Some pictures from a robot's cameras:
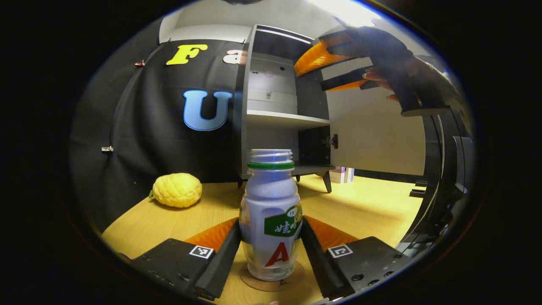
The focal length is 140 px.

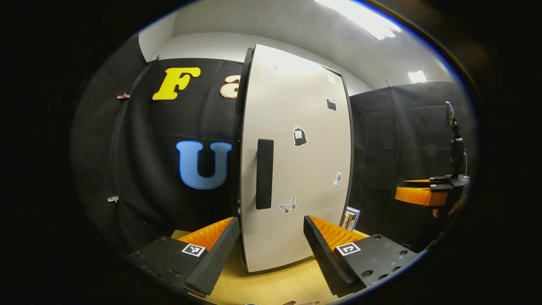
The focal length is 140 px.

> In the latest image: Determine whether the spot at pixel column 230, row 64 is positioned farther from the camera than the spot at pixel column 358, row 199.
No
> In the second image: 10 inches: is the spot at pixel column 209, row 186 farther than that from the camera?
Yes
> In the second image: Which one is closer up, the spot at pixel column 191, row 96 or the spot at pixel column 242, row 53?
spot at pixel column 191, row 96
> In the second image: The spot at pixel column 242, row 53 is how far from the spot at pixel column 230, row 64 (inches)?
7.7
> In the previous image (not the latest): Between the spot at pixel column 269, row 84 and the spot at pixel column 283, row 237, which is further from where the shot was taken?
spot at pixel column 269, row 84
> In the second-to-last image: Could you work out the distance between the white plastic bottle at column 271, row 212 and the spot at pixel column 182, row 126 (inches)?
30.3
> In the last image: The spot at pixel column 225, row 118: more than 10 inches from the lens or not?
Yes
